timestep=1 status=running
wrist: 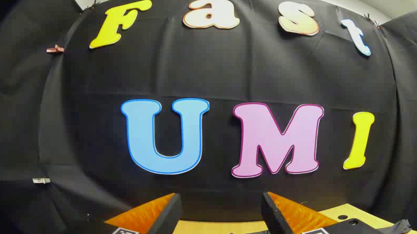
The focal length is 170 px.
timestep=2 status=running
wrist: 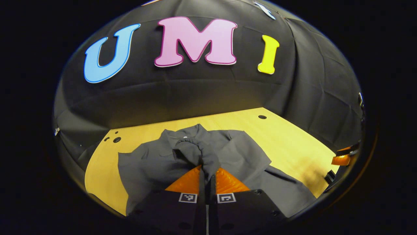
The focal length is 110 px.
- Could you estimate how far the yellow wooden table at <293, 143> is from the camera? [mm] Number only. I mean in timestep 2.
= 347
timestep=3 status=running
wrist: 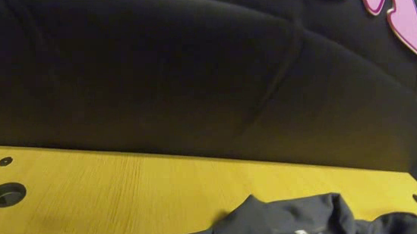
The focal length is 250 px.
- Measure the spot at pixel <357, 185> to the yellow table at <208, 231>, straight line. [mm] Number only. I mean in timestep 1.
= 778
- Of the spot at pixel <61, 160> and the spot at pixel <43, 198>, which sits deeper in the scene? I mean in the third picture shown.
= spot at pixel <61, 160>
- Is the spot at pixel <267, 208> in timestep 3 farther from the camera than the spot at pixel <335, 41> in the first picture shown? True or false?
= false
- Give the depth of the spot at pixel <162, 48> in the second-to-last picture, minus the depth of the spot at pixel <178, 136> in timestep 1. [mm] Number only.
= -299
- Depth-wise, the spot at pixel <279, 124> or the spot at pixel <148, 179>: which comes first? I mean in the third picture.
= spot at pixel <148, 179>
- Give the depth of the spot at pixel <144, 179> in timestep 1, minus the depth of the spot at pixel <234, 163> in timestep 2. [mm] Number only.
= 322
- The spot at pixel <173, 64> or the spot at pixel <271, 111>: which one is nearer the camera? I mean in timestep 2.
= spot at pixel <173, 64>
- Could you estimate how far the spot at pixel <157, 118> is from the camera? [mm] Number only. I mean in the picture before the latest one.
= 521
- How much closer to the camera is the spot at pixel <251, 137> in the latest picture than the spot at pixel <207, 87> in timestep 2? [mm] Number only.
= 102
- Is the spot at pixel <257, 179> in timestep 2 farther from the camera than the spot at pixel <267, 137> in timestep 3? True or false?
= false
